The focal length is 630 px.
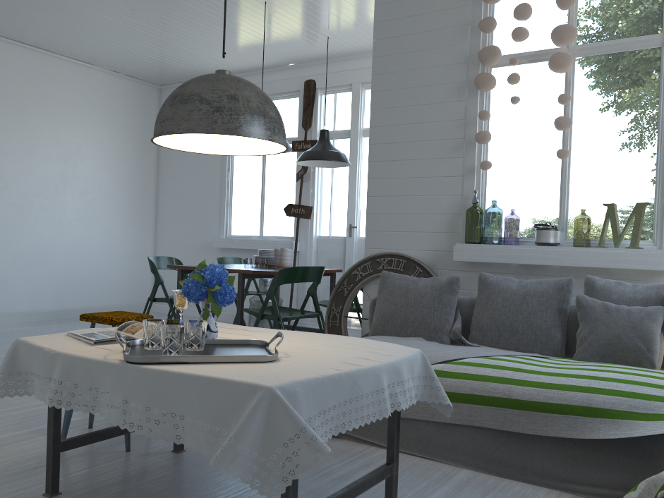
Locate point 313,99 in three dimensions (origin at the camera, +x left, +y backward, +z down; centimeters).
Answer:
(25, -849, -203)

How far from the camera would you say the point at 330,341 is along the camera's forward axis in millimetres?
2927

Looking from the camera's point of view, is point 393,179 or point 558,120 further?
point 393,179

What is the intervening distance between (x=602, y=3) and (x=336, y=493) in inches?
153

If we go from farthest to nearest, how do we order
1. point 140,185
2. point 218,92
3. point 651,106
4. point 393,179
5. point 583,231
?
point 583,231 → point 140,185 → point 393,179 → point 651,106 → point 218,92

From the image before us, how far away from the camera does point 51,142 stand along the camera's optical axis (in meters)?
8.56

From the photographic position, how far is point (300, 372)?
7.25ft

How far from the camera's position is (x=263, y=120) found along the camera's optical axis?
102 inches

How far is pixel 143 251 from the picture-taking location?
9.97m

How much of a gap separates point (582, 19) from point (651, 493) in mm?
3587

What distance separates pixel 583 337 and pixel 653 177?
1313 mm

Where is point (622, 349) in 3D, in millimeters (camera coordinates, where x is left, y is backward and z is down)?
(-1663, -3601, 576)

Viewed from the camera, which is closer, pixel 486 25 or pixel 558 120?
pixel 558 120

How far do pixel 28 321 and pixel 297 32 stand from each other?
17.0 ft

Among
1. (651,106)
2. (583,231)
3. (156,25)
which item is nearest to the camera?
(651,106)

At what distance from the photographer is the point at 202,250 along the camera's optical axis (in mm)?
9606

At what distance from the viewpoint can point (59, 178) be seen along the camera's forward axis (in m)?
8.68

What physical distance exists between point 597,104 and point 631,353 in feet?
6.13

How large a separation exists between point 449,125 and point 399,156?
487 mm

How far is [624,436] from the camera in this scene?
9.44ft

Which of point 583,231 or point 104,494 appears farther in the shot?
point 583,231

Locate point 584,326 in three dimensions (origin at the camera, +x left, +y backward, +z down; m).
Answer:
(-1.53, -3.80, 0.47)

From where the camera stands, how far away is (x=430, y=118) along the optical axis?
16.7 feet
